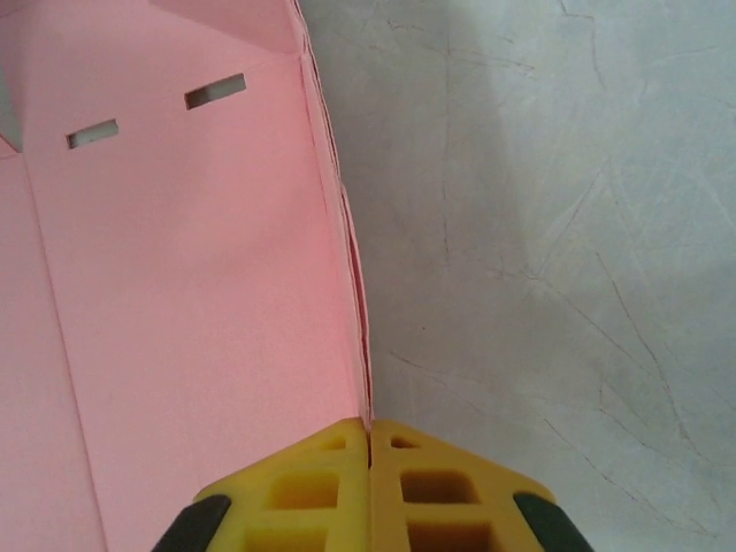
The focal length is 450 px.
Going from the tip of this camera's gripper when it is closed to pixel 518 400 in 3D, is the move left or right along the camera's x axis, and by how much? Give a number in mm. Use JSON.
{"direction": "right", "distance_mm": 43}

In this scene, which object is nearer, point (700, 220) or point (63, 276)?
point (700, 220)

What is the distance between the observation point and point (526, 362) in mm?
127

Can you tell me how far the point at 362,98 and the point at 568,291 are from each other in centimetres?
8.0

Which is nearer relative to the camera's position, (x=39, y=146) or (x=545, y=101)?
(x=545, y=101)

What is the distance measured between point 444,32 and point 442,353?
0.296 ft

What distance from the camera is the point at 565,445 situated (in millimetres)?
127

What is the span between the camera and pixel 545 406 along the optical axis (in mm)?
127

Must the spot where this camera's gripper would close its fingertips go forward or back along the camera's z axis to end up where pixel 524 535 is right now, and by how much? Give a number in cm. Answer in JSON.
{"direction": "back", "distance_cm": 3.9}

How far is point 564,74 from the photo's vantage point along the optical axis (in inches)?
4.74

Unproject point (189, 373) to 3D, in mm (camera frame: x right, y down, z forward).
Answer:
(-54, 30, 140)

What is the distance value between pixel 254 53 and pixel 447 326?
98 mm

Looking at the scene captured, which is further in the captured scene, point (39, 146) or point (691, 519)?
point (39, 146)

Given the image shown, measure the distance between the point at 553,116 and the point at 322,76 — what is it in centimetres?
6.6

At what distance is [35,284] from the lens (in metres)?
0.15

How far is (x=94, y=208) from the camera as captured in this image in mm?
144

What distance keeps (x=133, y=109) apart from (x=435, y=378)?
12.3 cm

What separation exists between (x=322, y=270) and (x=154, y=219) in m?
0.06

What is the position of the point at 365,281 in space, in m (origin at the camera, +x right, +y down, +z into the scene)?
(0.001, 0.001, 0.133)

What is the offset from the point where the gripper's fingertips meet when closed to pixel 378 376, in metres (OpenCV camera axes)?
(0.003, -0.006, 0.042)

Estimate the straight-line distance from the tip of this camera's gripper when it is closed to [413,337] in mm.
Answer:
45

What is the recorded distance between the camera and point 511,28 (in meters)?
0.12

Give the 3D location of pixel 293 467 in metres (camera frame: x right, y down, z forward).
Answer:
(-0.011, 0.030, 0.072)

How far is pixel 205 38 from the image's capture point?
134mm

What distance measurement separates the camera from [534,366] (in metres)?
0.13
